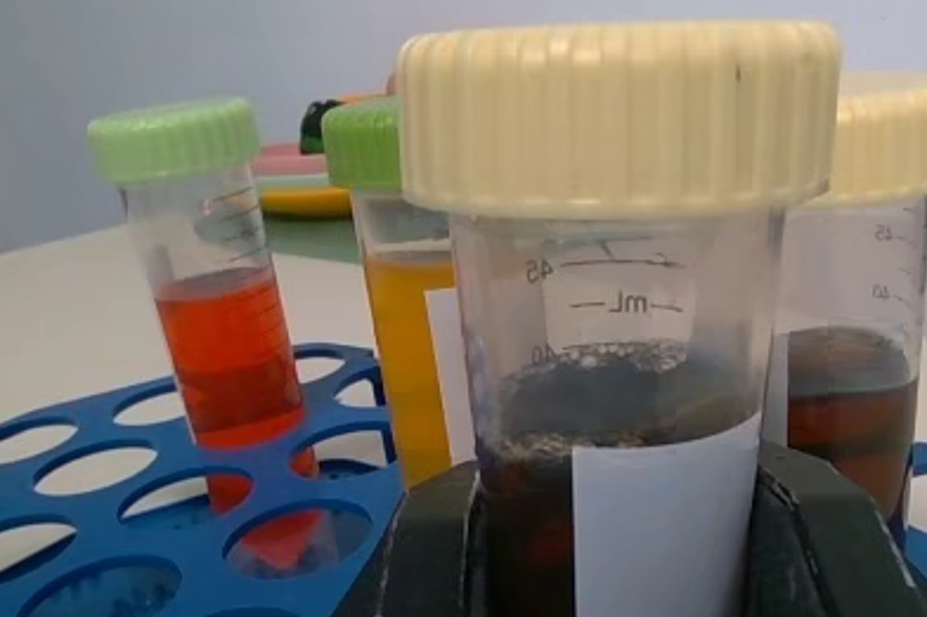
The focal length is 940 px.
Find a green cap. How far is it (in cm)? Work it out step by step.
Position in the image: (202, 135)
Edge pixels: (96, 154), (257, 127)
Size in the image = sqrt((257 - 96)^2 + (154 - 127)^2) = 163 px
True size: about 3.4 cm
Distance from the camera = focal length * true size / size in the image = 940 * 3.4 / 163 = 19.6 cm
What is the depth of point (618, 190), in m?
0.065
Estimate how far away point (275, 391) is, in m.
0.225
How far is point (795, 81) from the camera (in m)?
0.065
